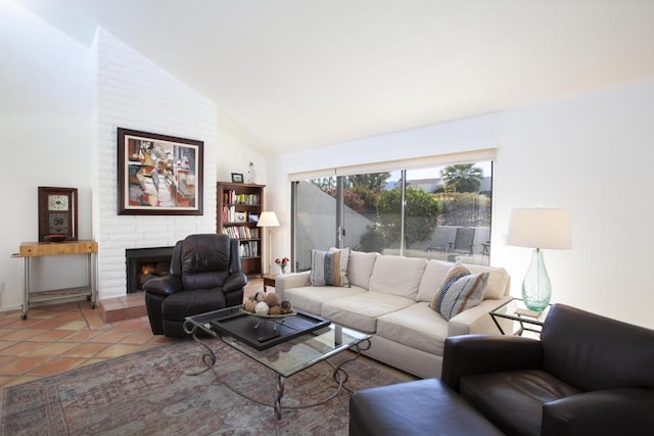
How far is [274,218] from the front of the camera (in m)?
5.48

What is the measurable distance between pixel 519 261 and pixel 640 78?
1724 mm

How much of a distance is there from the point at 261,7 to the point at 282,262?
9.55ft

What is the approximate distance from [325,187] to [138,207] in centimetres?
270

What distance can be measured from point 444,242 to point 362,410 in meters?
2.83

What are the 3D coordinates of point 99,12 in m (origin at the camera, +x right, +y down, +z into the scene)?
(-2.40, -2.17, 3.40)

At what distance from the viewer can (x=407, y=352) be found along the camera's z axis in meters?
2.38

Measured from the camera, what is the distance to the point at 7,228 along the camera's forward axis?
3869mm

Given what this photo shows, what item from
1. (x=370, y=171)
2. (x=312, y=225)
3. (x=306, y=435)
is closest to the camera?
(x=306, y=435)

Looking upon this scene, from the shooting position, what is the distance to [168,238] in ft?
14.3

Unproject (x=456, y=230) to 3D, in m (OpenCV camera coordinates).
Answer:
(1.50, 0.14, 3.73)

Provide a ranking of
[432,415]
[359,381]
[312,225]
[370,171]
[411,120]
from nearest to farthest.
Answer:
[432,415] → [359,381] → [411,120] → [370,171] → [312,225]

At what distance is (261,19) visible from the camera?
2.91 meters

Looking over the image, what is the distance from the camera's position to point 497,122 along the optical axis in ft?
10.7

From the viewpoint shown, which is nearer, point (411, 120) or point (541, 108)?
point (541, 108)

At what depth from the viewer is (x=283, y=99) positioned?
407 cm

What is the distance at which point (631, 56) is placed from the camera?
2.27 m

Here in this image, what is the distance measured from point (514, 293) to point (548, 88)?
75.0 inches

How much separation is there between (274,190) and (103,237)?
2804 millimetres

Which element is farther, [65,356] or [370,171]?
[370,171]

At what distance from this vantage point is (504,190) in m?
3.26

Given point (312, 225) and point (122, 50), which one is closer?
point (122, 50)

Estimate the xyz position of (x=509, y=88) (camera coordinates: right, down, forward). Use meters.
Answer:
(1.64, -1.17, 2.89)
